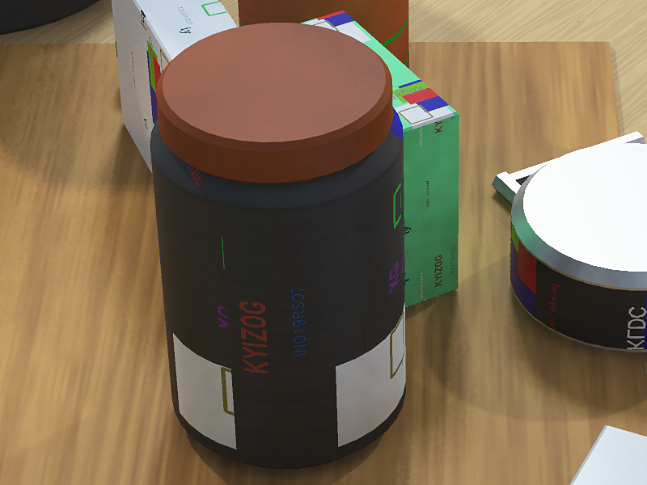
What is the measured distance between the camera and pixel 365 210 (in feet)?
2.32

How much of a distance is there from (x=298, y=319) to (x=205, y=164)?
59 mm

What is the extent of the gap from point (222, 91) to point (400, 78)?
0.12 metres

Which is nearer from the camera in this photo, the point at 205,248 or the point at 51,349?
the point at 205,248

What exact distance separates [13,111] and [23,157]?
0.109 ft

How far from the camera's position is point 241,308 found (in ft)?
2.35

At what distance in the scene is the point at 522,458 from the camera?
0.76 meters

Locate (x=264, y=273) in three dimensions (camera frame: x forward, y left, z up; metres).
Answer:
(0.708, 0.018, -0.009)

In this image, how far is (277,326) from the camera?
2.361 ft

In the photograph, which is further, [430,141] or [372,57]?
[430,141]

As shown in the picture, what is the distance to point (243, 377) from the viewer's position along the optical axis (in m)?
0.73

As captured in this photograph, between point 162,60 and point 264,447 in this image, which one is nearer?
point 264,447

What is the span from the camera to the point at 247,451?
75.2 centimetres

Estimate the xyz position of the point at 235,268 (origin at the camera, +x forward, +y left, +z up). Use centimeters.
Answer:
(70.9, 2.6, -0.8)

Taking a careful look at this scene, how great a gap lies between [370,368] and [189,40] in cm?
15.7

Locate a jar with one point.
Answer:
(281, 243)

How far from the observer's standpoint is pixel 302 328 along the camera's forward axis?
721mm

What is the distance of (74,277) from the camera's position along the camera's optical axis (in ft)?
2.79
